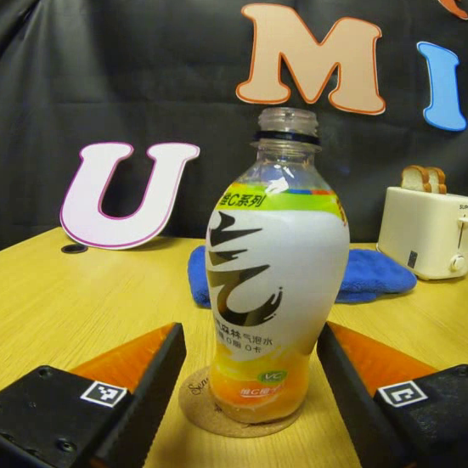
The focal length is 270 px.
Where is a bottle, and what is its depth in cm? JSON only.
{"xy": [278, 273], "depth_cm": 9.0}
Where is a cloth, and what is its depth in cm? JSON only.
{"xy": [369, 277], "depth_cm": 33.7}
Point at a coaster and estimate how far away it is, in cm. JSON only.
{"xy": [211, 413], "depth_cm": 13.4}
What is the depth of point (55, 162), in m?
0.55
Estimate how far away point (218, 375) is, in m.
0.12
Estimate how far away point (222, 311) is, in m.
0.10
